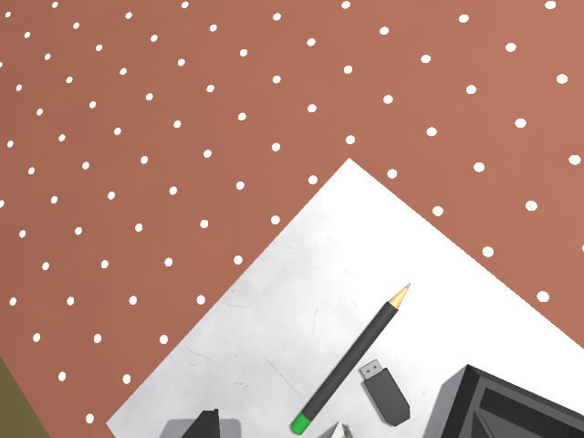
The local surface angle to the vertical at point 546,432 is 90°.
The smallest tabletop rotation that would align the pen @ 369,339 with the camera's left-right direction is 50°.
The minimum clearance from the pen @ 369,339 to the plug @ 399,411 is 0.4 centimeters.
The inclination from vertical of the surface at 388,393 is 90°.
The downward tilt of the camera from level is 71°.
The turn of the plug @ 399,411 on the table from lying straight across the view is 60°.
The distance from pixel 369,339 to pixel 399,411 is 5.4 centimeters.
